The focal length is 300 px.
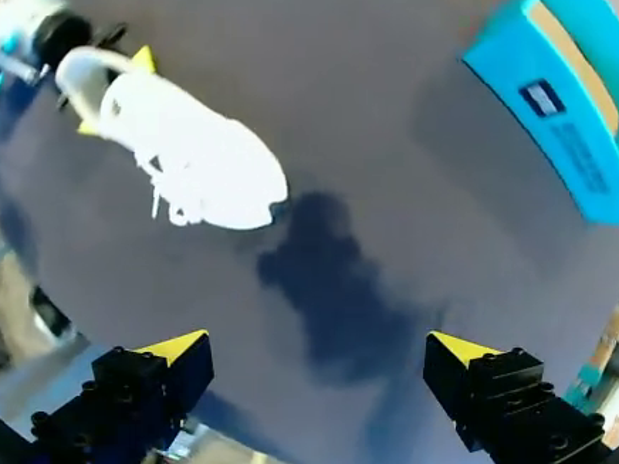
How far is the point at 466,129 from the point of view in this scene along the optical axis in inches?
13.10

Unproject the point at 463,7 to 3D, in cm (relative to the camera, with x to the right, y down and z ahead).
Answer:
(22.8, -33.7, 30.9)

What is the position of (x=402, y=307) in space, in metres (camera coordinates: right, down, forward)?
(0.117, 0.096, 0.357)

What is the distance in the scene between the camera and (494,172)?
342 mm

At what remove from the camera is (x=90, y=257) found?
327mm

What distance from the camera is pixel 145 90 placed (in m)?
0.22

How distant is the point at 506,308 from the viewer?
0.37m

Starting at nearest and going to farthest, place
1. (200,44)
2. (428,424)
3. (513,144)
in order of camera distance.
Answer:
(200,44), (513,144), (428,424)

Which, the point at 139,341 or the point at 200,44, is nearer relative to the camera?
the point at 200,44

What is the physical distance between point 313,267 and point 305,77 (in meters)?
0.22

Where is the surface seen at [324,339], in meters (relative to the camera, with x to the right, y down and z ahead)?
(0.018, 0.135, 0.357)

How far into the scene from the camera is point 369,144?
1.083ft

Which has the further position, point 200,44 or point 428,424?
point 428,424

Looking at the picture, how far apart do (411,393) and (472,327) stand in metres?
0.13

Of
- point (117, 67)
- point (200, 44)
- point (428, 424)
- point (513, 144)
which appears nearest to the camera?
point (117, 67)

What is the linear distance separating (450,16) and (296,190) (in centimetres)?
34.2

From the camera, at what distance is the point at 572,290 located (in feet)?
1.24

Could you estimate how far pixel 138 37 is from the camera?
29.4 centimetres

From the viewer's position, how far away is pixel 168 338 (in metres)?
0.35

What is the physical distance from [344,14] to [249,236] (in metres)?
0.30

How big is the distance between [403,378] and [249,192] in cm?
32.5

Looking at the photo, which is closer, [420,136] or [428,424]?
[420,136]

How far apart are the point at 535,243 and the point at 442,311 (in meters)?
0.19
